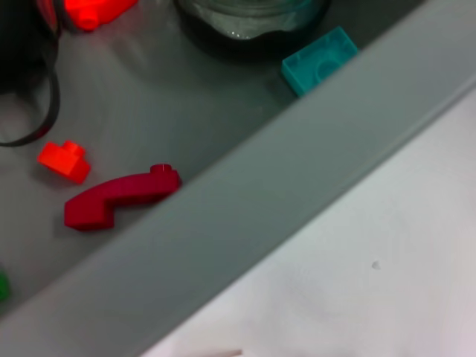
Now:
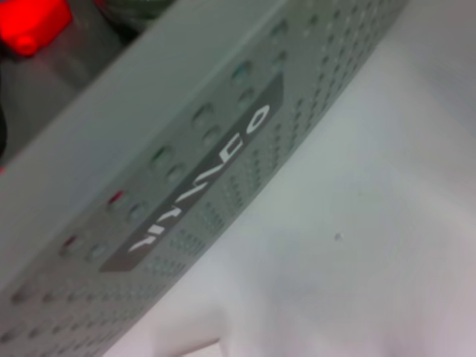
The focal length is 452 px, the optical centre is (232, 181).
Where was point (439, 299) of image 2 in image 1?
[467, 342]
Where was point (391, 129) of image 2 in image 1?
[444, 163]
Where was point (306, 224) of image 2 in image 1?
[345, 246]
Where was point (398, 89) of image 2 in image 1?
[456, 125]
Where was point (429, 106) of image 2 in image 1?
out of view
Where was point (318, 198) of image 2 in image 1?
[360, 222]
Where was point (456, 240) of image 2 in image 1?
out of view
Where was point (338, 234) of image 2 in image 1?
[375, 262]
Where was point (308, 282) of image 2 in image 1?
[338, 305]
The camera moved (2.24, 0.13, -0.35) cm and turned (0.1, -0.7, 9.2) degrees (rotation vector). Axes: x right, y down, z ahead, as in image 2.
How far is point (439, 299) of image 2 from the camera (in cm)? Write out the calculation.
Match in image 1: (467, 342)
Lens distortion: small
Without the rotation = (467, 342) rotated by (-0.1, 0.7, -9.2) degrees = (497, 304)
Shift in x = 497 − 439 = 58 px
Pixels from centre = 497 − 232 = 265 px
Depth = (focal length × move right − pixels from centre × move ahead) / shift = (452 × 2.24 − 265 × (-0.35)) / 58 = (1012.48 − (-92.75)) / 58 = 1105.23 / 58 = 19.1 cm
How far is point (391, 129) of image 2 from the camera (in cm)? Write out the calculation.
Match in image 1: (444, 163)
Lens distortion: small
Without the rotation = (444, 163) rotated by (-0.1, 0.7, -9.2) degrees = (445, 129)
Shift in x = 445 − 391 = 54 px
Pixels from centre = 445 − 232 = 213 px
Depth = (focal length × move right − pixels from centre × move ahead) / shift = (452 × 2.24 − 213 × (-0.35)) / 54 = (1012.48 − (-74.55)) / 54 = 1087.03 / 54 = 20.1 cm
